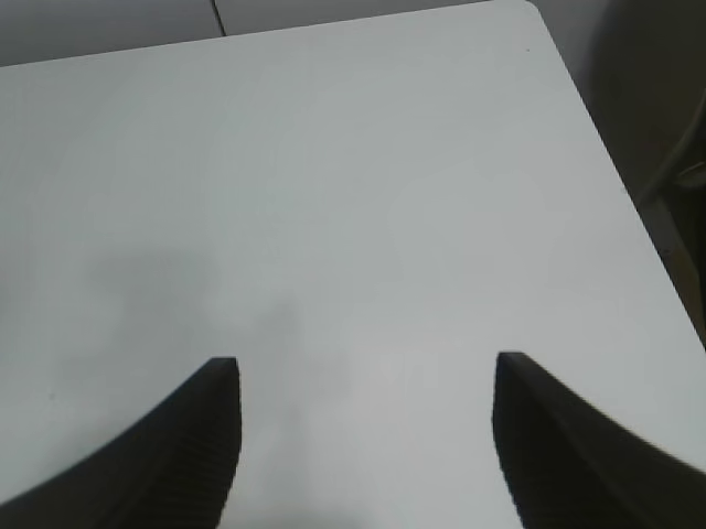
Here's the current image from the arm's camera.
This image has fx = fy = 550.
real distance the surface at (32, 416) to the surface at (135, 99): 335 millimeters
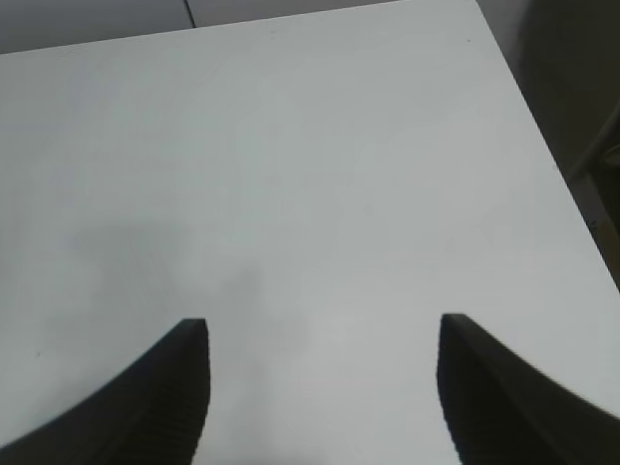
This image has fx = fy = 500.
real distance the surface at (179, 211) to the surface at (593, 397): 369 millimeters
